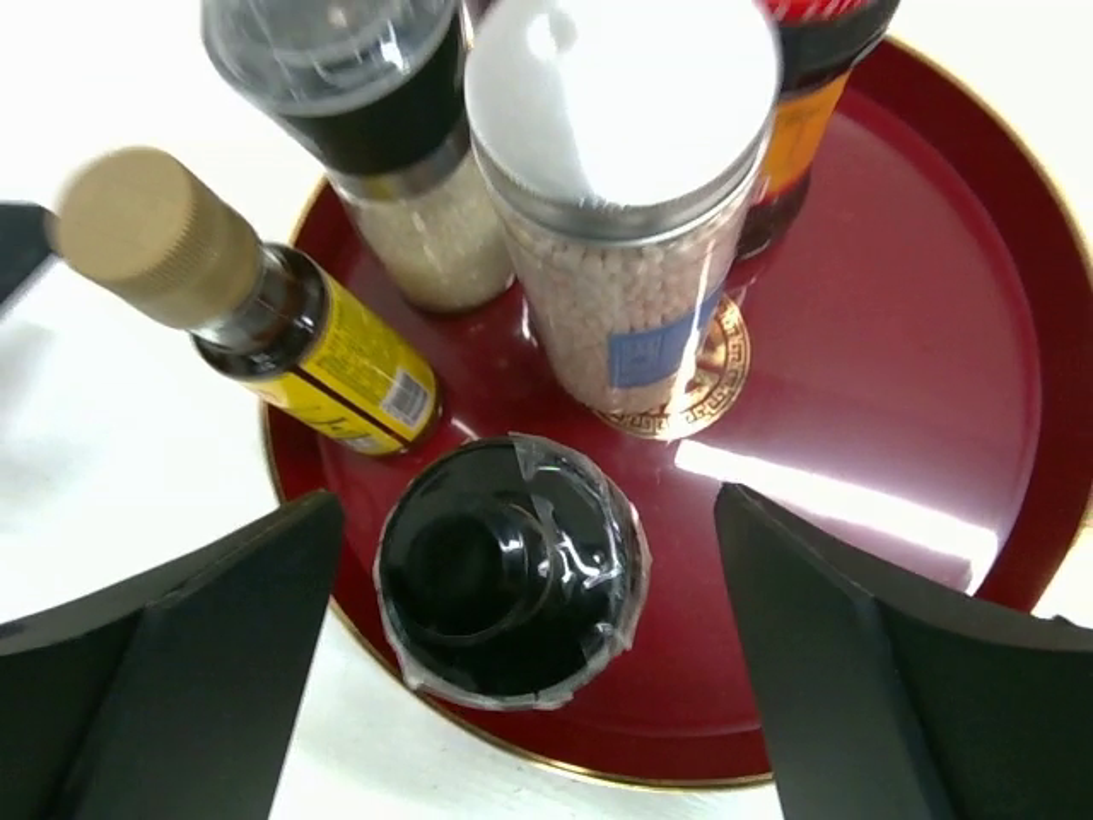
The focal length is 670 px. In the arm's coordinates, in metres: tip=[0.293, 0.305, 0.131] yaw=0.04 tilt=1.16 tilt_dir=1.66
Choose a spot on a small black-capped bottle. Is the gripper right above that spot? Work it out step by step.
Small black-capped bottle: pixel (514, 556)
Where the gripper would land: (527, 502)
Offset right in the image ≈ 0.001 m
Offset up in the image ≈ -0.013 m
Image right, in the arm's axes = (cos(yaw), sin(yaw)) = (cos(0.04), sin(0.04)) = (0.999, 0.040)
Image up, in the arm's axes = (-sin(yaw), cos(yaw)) = (-0.040, 0.999)
Move = offset right · image right + offset up · image up = 0.001 · (0.999, 0.040) + (-0.013) · (-0.040, 0.999) = (0.002, -0.013) m
Target = tip + move = (0.293, 0.305) + (0.002, -0.013) = (0.295, 0.292) m
Distance to move = √(0.002² + (-0.013)²) = 0.013 m
Lined up (within 0.02 m)? 0.013 < 0.02, so yes
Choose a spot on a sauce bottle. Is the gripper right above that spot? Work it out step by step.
Sauce bottle: pixel (139, 226)
Where the gripper would land: (527, 502)
Offset right in the image ≈ -0.063 m
Offset up in the image ≈ 0.046 m
Image right, in the arm's axes = (cos(yaw), sin(yaw)) = (cos(0.04), sin(0.04)) = (0.999, 0.040)
Image up, in the arm's axes = (-sin(yaw), cos(yaw)) = (-0.040, 0.999)
Move = offset right · image right + offset up · image up = -0.063 · (0.999, 0.040) + 0.046 · (-0.040, 0.999) = (-0.065, 0.043) m
Target = tip + move = (0.293, 0.305) + (-0.065, 0.043) = (0.228, 0.348) m
Distance to move = √((-0.065)² + 0.043²) = 0.078 m
Lined up (within 0.02 m)? 0.078 ≥ 0.02, so no
